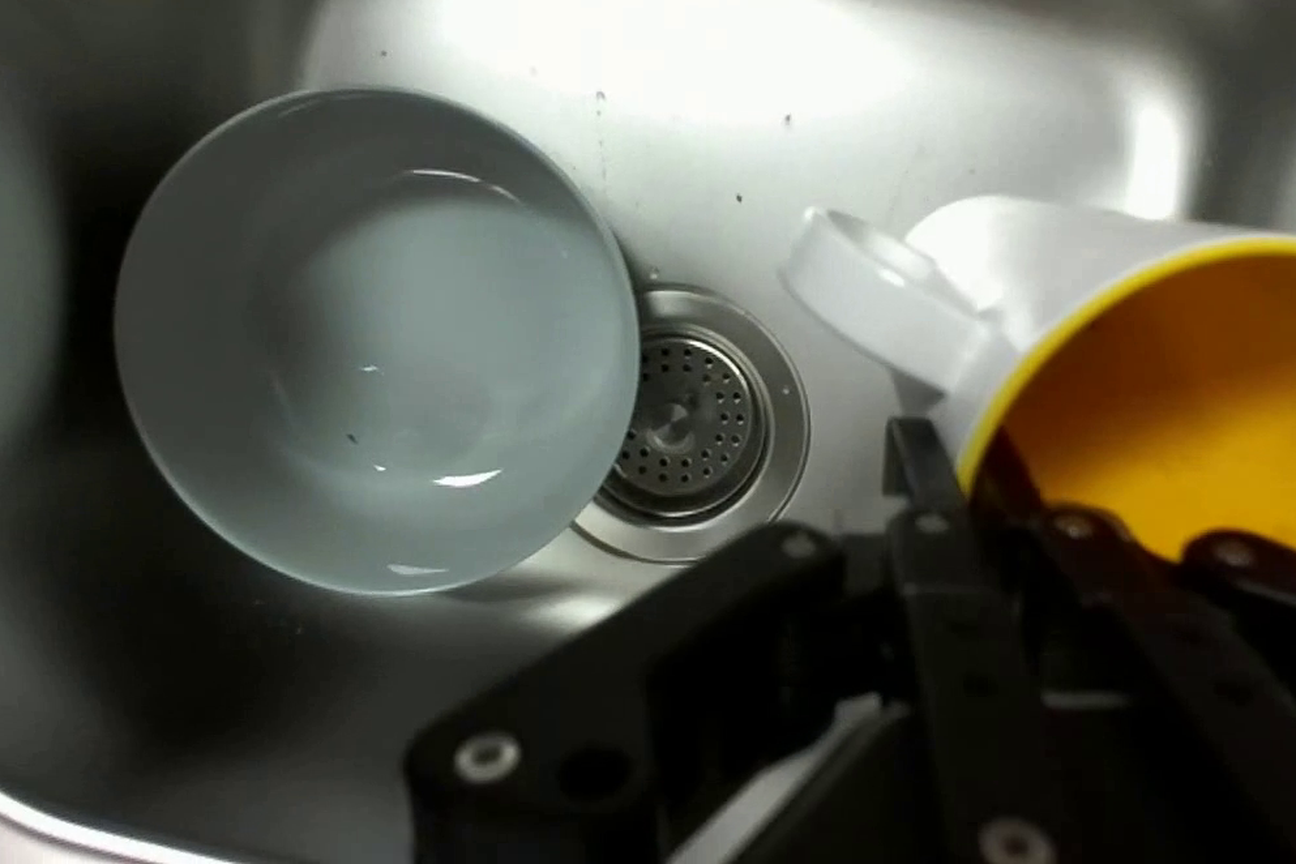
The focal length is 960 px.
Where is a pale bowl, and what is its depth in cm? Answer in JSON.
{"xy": [376, 342], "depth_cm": 39.5}
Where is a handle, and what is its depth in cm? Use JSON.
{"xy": [885, 296], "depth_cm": 16.9}
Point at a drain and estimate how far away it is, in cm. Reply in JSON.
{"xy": [697, 427], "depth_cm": 40.3}
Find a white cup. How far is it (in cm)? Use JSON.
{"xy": [1151, 342], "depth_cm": 20.2}
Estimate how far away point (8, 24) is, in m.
0.295
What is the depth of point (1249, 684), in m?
0.089
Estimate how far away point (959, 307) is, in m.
0.164
